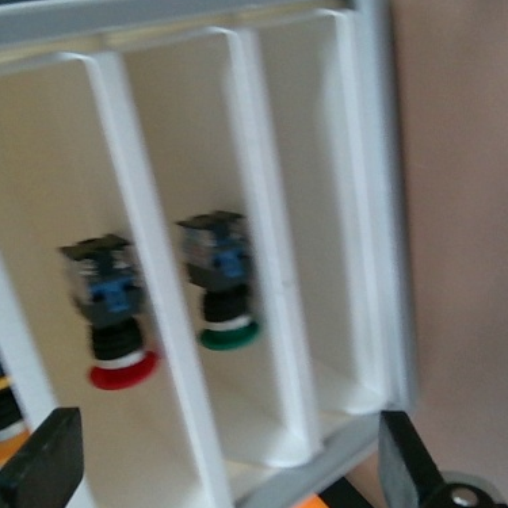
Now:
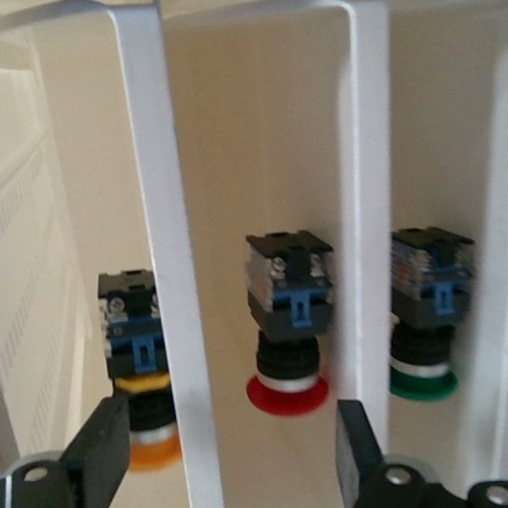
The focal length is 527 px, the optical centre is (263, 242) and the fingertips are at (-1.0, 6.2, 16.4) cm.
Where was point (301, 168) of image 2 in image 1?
[94, 183]
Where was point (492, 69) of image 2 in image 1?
[220, 84]
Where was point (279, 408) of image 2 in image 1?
[118, 383]
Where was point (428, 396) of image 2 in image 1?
[239, 343]
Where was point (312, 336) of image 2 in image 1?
[130, 317]
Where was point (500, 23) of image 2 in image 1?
[216, 50]
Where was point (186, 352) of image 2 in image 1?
[20, 353]
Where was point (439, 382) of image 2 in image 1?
[246, 330]
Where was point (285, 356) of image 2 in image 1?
[111, 339]
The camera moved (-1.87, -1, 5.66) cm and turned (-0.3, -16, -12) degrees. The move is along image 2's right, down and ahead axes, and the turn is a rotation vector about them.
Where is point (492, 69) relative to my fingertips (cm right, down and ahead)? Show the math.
Same point in image 1: (220, 84)
Lens distortion: small
With the camera's turn undone = (220, 84) rotated by (0.3, 16, 12) degrees = (403, 87)
Shift in x = 403 - 492 = -89 px
Pixels from centre = 403 - 263 = 140 px
Depth = (focal length * move right - pixels from centre * move ahead) / shift = (527 * (-1.87) - 140 * 5.66) / (-89) = (-985.49 - 792.4) / (-89) = -1777.89 / (-89) = 20.0 cm
Right of the camera = (x - centre x) * depth / focal length = (492 - 263) * 20.0 / 527 = 8.7 cm
Down from the camera = (y - centre y) * depth / focal length = (69 - 242) * 20.0 / 527 = -6.6 cm
Offset = (right, down, depth) - fingertips = (8.7, -6.6, 20.0) - (-1.0, 6.2, 16.4) = (9.7, -12.8, 3.6) cm
Between the fingers? no
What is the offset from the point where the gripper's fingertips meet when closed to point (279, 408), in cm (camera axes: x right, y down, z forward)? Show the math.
Same point in image 1: (118, 383)
Lens distortion: small
With the camera's turn undone = (118, 383) rotated by (0.3, 16, 12) degrees = (243, 357)
Shift in y = 357 - 408 = -51 px
Pixels from centre = 357 - 242 = 115 px
Depth = (focal length * move down - pixels from centre * move ahead) / shift = (527 * (-1) - 115 * 5.66) / (-51) = (-527 - 650.9) / (-51) = -1177.9 / (-51) = 23.1 cm
Right of the camera = (x - centre x) * depth / focal length = (279 - 263) * 23.1 / 527 = 0.7 cm
Down from the camera = (y - centre y) * depth / focal length = (408 - 242) * 23.1 / 527 = 7.3 cm
Offset = (right, down, depth) - fingertips = (0.7, 7.3, 23.1) - (-1.0, 6.2, 16.4) = (1.7, 1.1, 6.7) cm
Between the fingers? no
